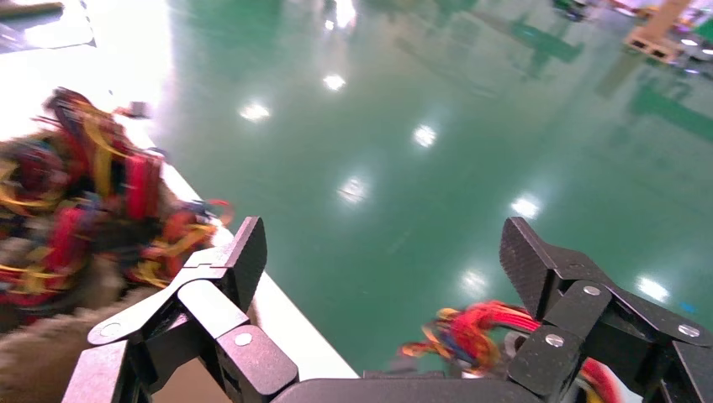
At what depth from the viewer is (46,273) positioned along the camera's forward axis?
0.30 m

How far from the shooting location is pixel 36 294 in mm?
301

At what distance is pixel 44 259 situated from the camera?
1.007 feet

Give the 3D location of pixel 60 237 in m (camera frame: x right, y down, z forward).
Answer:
(-0.251, 0.027, 0.306)

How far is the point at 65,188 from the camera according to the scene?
34.3 centimetres

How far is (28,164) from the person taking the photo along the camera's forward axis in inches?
12.47

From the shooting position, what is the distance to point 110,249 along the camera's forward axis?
1.098 feet

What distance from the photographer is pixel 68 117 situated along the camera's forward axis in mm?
335

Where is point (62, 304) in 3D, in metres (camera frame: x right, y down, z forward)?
(-0.256, 0.085, 0.313)

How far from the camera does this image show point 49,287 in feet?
1.00

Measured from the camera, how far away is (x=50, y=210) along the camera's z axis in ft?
1.08

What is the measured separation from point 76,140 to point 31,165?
0.04m

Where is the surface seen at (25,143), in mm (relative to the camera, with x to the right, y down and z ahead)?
(-292, -54, 318)
